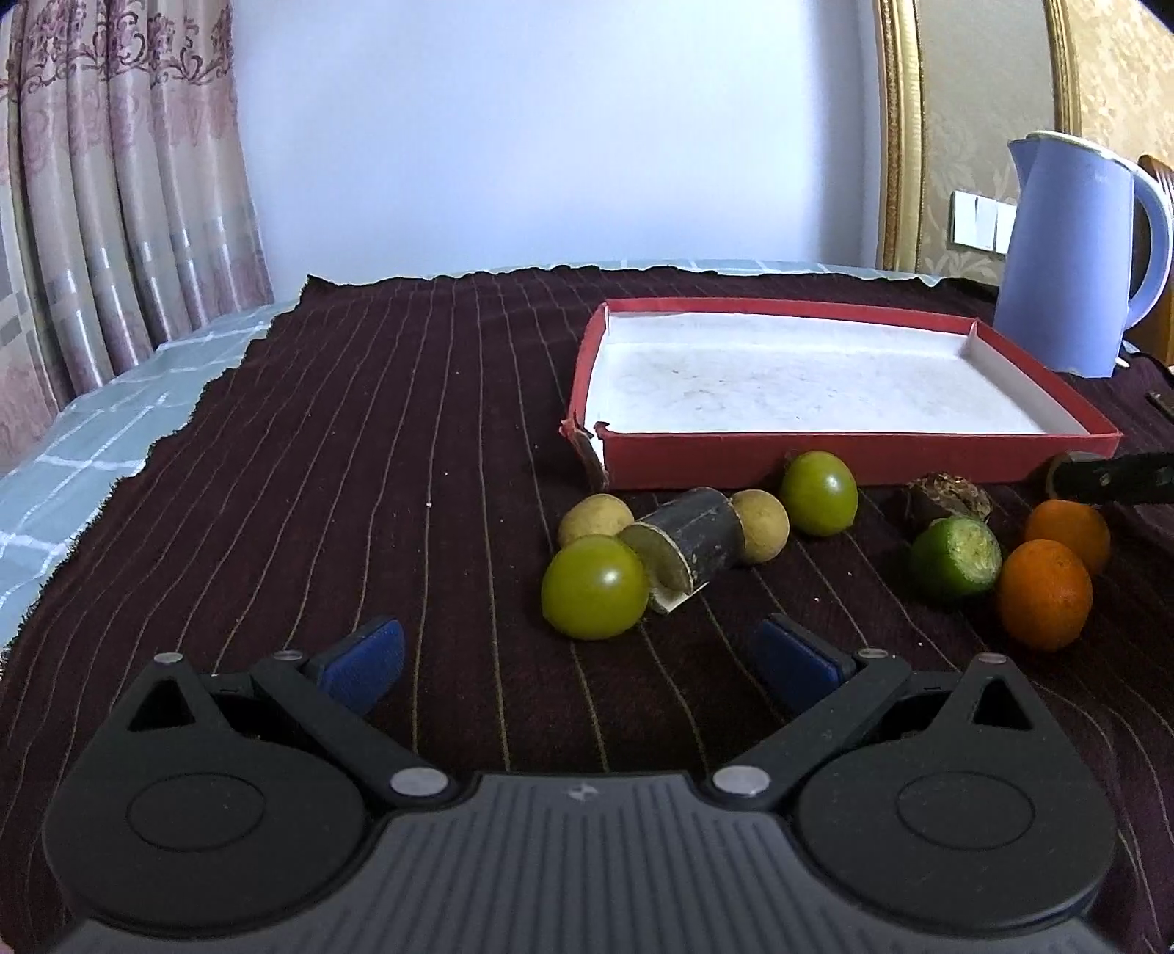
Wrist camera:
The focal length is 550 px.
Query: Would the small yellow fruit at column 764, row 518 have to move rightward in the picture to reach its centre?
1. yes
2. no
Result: 2
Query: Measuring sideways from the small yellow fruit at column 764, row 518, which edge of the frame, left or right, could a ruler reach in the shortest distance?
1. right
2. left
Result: 1
